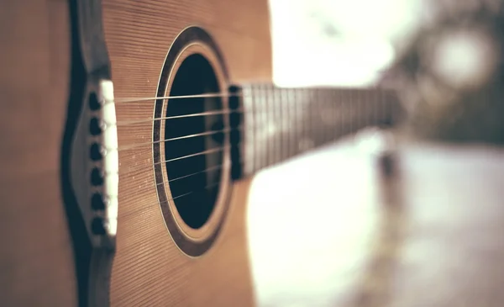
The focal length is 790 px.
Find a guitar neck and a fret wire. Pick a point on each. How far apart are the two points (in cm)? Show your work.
Guitar neck: pixel (300, 119), depth ≈ 60.8 cm
Fret wire: pixel (261, 131), depth ≈ 55.5 cm
Gap in the image plane ≈ 3.2 cm
Depth gap = 60.8 - 55.5 = 5.3 cm
Distance = √(gap in the image plane² + depth gap²) = √(3.2² + 5.3²) = 6.2 cm
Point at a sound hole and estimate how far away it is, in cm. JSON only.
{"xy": [194, 141], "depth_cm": 47.9}
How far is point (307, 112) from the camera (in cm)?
61.8
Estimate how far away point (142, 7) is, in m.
0.414
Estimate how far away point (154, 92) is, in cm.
41.8
